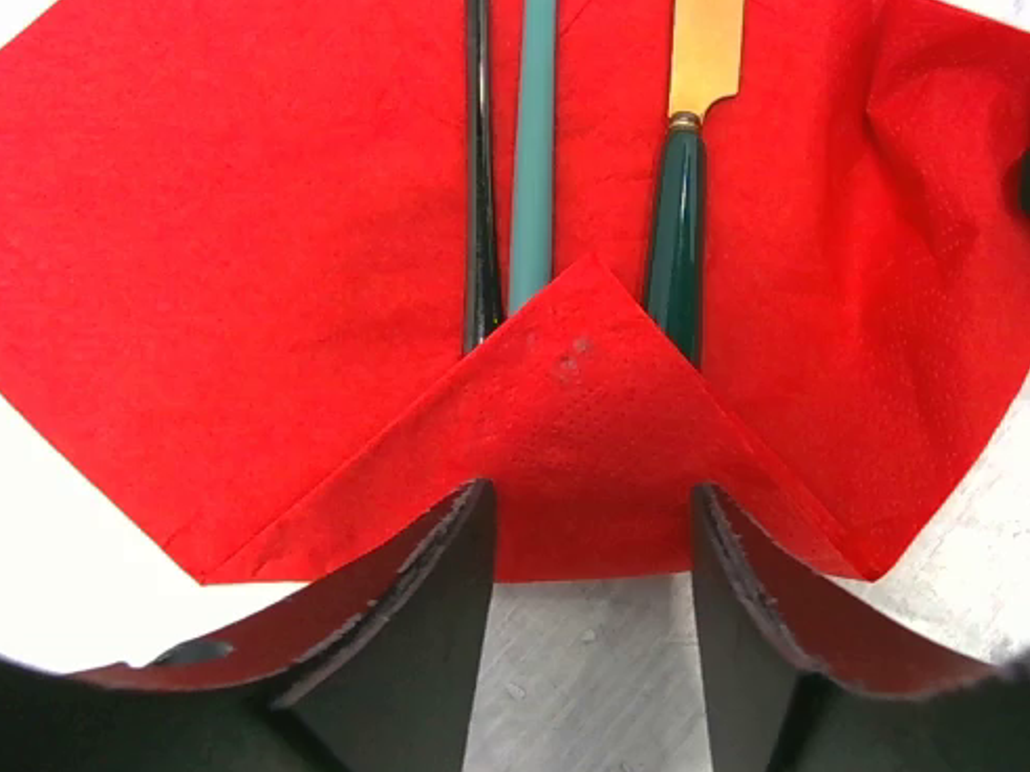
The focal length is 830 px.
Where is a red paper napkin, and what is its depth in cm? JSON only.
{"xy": [210, 162], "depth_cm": 16.7}
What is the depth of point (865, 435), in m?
0.176
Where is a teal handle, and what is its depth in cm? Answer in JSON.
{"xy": [535, 74], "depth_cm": 17.4}
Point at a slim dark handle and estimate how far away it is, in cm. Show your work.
Location: (676, 242)
Edges: (652, 240), (702, 241)
Span in pixels = √((702 - 652)² + (241 - 240)²) = 50 px
Real span ≈ 1.0 cm
Distance = focal length · real span / span in pixels = 830 · 1.0 / 50 = 16.6 cm
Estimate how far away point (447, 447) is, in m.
0.153
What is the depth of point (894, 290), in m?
0.177
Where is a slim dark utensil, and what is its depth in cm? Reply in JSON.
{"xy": [485, 315], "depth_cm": 16.7}
